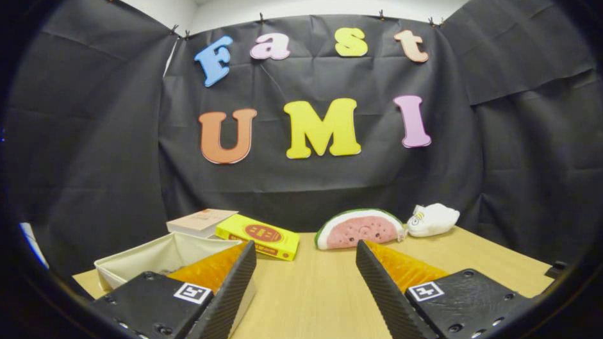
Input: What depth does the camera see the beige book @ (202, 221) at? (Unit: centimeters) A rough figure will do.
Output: 69 cm or so.
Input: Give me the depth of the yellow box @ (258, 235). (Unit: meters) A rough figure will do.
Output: Around 0.64 m.
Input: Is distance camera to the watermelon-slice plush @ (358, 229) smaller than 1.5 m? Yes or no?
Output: yes
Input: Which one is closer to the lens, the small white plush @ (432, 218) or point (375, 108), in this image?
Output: Going with the small white plush @ (432, 218).
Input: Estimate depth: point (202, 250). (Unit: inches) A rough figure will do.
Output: Its depth is about 16 in.
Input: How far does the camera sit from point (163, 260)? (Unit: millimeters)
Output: It's roughly 372 mm from the lens.
